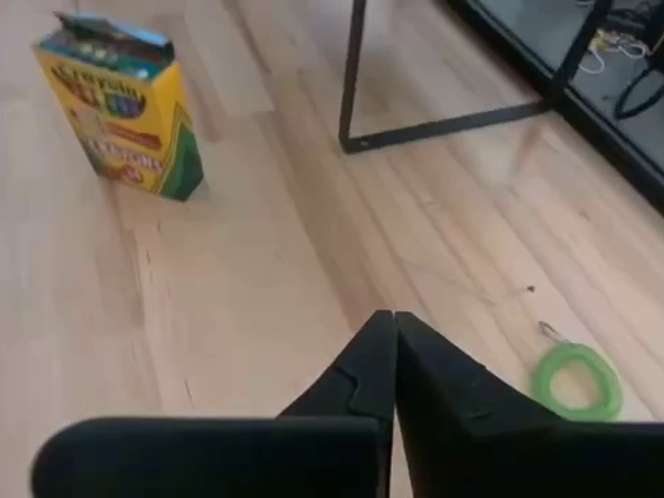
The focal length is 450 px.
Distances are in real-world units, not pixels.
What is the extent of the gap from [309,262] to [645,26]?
268.6cm

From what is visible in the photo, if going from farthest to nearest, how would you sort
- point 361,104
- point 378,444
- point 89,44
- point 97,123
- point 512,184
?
point 361,104, point 512,184, point 97,123, point 89,44, point 378,444

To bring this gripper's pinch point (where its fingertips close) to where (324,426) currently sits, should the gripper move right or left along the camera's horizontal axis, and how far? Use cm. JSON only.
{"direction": "left", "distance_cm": 1.7}

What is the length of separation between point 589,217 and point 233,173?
27.7 cm

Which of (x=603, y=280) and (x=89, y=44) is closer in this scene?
(x=89, y=44)

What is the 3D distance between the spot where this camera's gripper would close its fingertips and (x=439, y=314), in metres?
0.18

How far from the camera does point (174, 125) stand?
27.9cm

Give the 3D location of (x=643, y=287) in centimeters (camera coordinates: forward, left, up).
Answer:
(30.4, -22.2, -2.7)

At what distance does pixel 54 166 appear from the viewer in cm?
33.1

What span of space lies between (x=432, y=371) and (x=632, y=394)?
0.839ft

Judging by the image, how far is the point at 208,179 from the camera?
334 millimetres

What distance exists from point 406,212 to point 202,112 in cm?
18.8

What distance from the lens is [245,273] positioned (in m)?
0.29

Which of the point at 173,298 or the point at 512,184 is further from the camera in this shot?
the point at 512,184

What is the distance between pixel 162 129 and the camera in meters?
0.27

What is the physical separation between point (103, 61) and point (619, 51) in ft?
8.67

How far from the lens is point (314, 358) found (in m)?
0.26

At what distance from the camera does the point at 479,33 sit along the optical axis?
19.09 inches

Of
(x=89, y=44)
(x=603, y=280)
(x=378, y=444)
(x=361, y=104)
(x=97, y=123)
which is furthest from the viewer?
(x=361, y=104)

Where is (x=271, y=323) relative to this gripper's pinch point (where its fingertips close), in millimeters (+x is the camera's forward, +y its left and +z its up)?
(162, 52, -25)

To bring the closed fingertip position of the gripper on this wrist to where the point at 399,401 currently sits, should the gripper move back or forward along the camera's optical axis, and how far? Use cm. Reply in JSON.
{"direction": "back", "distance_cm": 2.1}

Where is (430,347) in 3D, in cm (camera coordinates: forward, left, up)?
(8.1, -1.8, -1.8)

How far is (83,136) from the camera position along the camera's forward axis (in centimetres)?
29.7

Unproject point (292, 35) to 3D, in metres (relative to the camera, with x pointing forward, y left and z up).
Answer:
(0.456, 0.039, 0.216)

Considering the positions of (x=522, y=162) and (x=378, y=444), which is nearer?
(x=378, y=444)

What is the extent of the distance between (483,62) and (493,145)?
130 millimetres

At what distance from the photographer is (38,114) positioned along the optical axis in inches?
14.23
